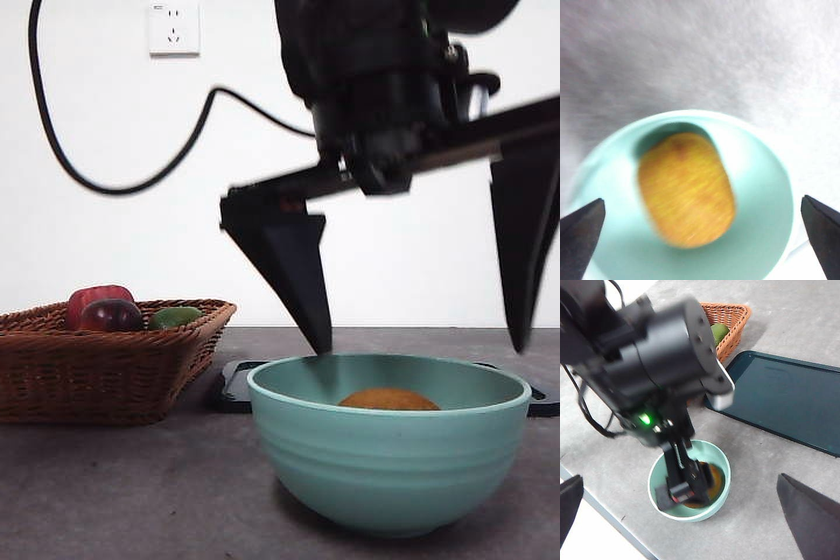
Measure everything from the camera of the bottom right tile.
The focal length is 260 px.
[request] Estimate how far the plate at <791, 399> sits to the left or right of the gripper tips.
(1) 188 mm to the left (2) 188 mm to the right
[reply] (2) 188 mm to the right
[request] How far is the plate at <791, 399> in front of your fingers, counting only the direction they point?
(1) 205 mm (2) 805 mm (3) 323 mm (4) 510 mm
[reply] (3) 323 mm
